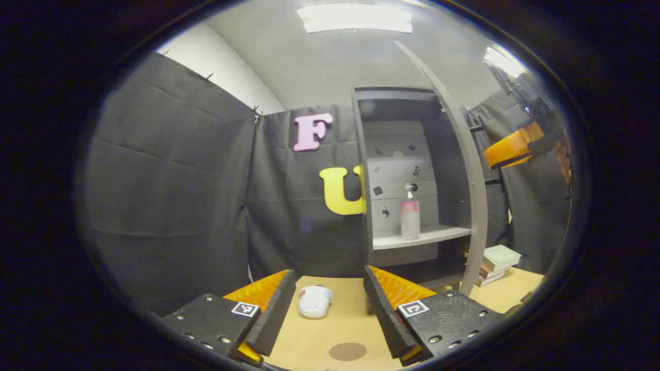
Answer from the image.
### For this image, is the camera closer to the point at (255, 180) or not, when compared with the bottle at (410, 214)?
No

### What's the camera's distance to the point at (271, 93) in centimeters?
Approximately 242.2 cm

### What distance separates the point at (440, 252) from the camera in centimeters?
Approximately 62.0 cm

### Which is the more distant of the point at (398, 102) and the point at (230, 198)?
The point at (230, 198)

